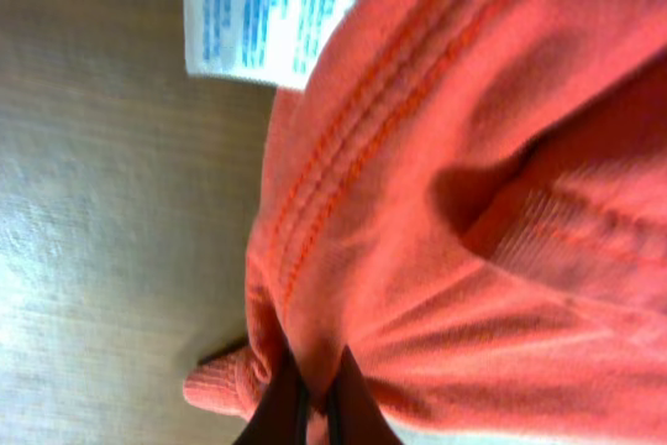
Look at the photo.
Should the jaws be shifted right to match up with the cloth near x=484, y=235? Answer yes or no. Yes
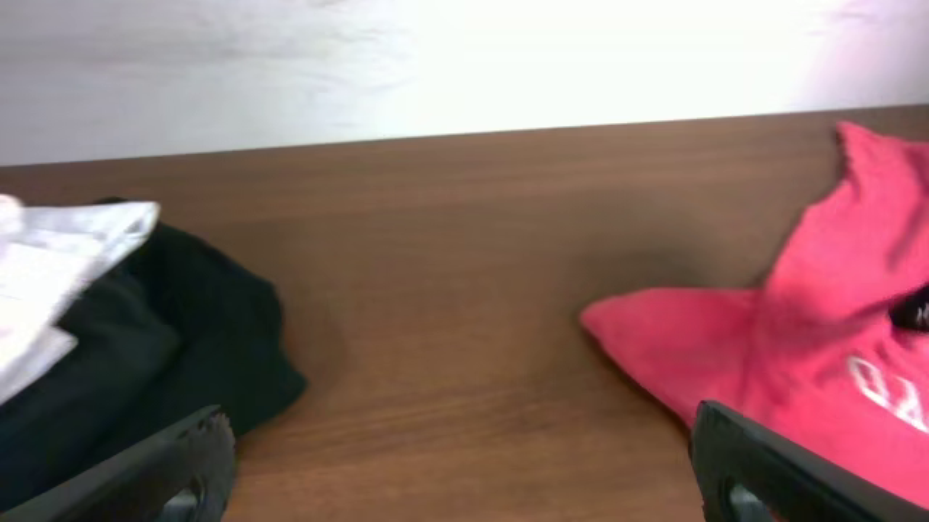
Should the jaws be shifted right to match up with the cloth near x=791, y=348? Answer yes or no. Yes
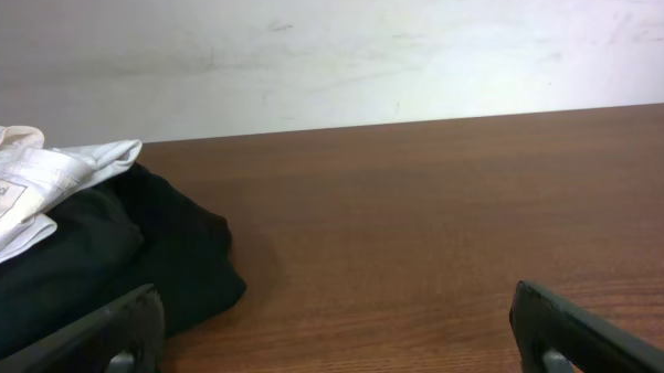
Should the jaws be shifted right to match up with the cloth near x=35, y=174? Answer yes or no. No
